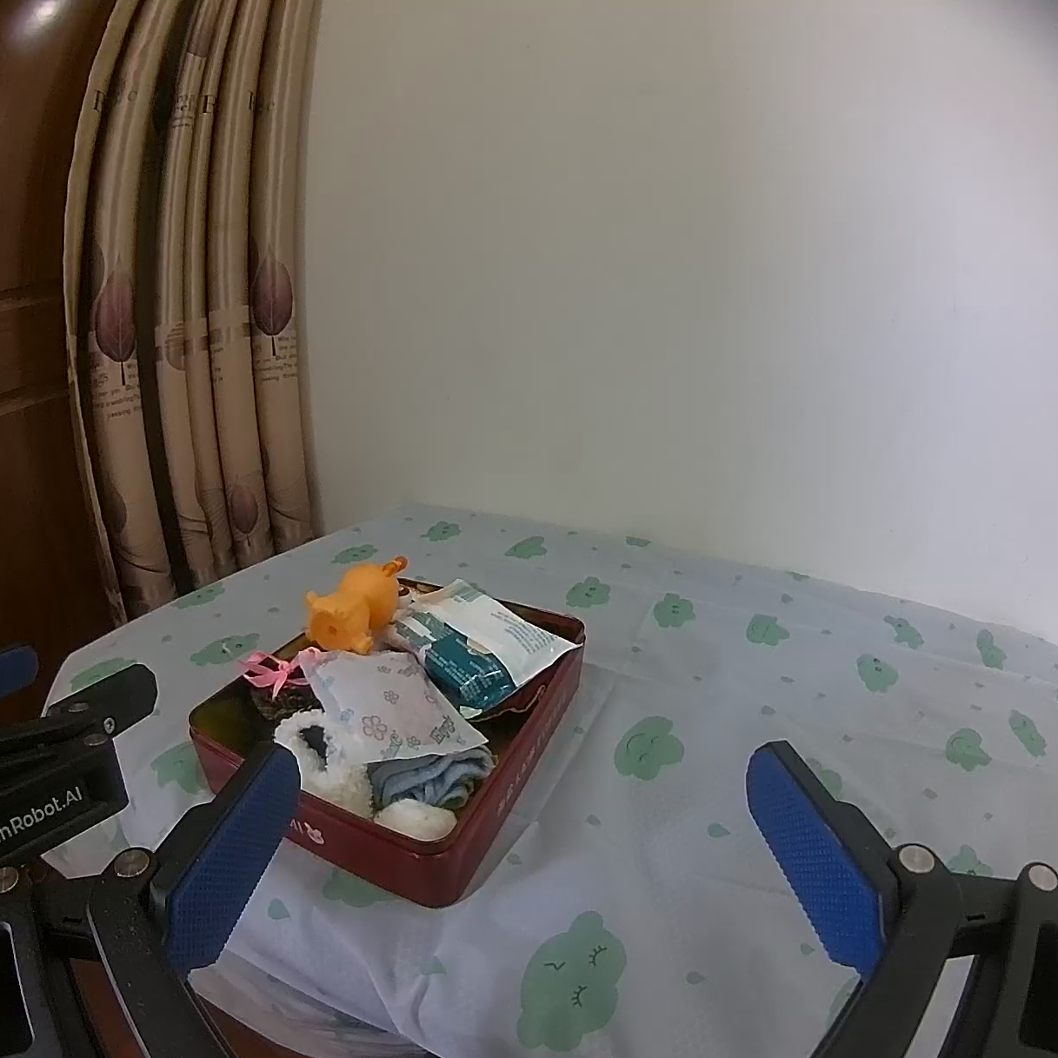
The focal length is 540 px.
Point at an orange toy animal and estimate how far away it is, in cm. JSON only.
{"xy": [354, 605], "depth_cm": 33.7}
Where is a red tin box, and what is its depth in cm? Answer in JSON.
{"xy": [512, 781], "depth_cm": 28.1}
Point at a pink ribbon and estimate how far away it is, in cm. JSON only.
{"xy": [271, 670], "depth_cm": 30.1}
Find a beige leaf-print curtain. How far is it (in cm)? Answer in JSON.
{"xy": [189, 331], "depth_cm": 65.2}
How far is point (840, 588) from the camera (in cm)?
57.8
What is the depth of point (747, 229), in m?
0.473
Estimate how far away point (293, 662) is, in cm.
31.0
